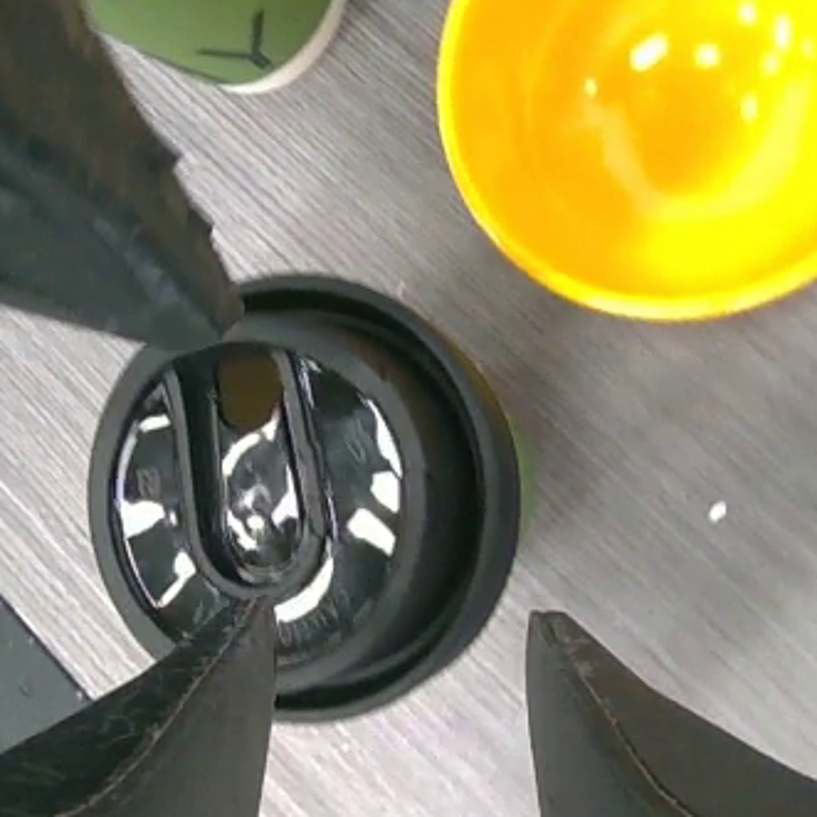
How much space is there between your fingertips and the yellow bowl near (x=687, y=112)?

0.173 m

